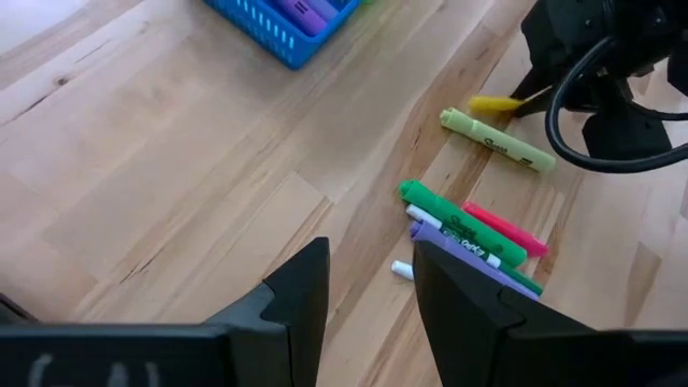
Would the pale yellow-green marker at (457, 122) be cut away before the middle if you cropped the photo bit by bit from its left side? No
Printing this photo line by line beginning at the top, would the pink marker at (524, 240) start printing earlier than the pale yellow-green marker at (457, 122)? No
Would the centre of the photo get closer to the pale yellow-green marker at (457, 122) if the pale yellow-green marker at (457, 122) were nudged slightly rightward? No
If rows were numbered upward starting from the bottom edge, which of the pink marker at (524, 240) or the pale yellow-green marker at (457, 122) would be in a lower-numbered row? The pink marker
